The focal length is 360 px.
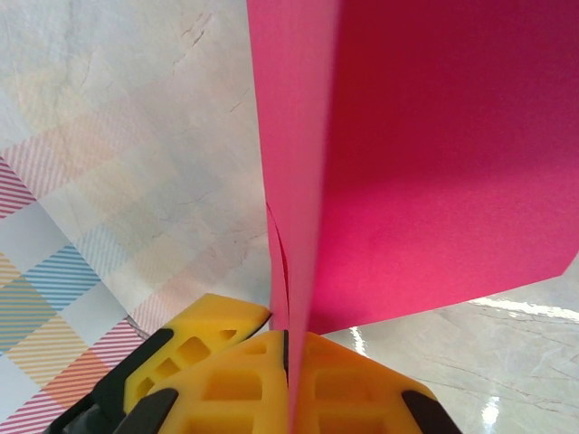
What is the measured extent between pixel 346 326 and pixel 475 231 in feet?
0.261

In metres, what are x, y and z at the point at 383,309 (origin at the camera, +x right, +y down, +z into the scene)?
(0.040, 0.037, 0.143)

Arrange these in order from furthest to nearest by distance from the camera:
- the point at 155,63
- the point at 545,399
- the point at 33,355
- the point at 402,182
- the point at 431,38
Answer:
1. the point at 33,355
2. the point at 155,63
3. the point at 545,399
4. the point at 402,182
5. the point at 431,38

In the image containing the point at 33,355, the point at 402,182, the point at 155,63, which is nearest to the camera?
the point at 402,182

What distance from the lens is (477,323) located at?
0.419ft

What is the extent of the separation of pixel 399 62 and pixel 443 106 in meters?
0.015

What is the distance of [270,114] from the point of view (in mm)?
125

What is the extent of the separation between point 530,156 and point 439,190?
2.3cm

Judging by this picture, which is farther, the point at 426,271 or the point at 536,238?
the point at 426,271

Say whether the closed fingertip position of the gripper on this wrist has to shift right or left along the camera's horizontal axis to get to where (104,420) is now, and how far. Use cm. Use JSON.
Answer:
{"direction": "left", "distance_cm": 7.2}

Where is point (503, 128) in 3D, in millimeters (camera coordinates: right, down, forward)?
(51, -21, 82)

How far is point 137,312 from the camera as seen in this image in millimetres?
545

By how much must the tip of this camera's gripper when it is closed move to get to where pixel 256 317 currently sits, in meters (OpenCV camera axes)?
(-0.013, 0.005, 0.050)

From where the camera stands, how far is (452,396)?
16.4 centimetres

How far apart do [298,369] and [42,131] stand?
0.343 meters

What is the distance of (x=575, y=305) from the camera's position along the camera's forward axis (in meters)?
0.101

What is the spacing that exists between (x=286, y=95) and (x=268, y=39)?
0.017 metres

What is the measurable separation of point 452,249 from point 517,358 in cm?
5.4

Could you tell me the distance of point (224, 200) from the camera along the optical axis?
0.186 m

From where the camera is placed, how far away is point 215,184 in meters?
0.183

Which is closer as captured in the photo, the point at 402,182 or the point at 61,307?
the point at 402,182

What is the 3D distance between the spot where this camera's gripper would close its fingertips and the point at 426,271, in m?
0.056

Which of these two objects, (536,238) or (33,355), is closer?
(536,238)

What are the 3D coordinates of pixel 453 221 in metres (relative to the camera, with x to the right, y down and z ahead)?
(0.049, 0.001, 0.103)

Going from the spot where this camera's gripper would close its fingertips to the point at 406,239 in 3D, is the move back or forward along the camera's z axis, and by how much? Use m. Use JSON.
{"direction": "forward", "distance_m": 0.021}

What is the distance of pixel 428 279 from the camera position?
12.2 centimetres

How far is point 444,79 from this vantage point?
8.1 centimetres
